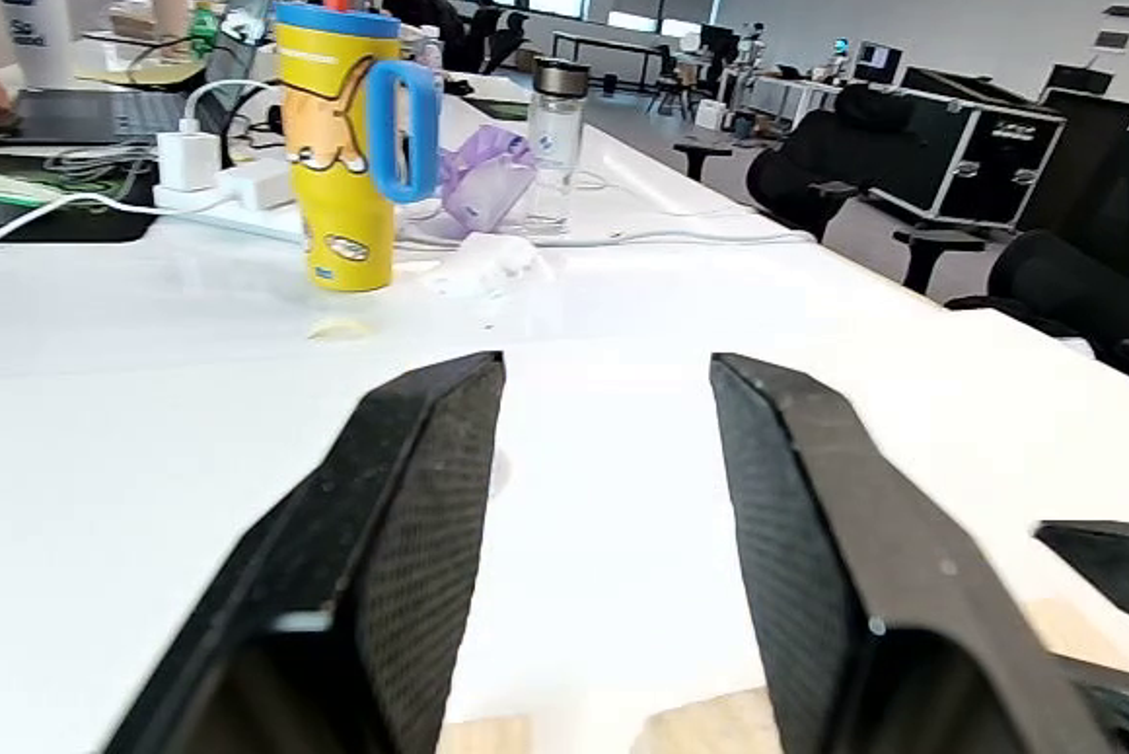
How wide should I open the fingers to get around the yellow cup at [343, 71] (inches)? 3.9 in
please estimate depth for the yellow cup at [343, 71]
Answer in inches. 14.7 in
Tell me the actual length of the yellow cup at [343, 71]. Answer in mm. 184 mm
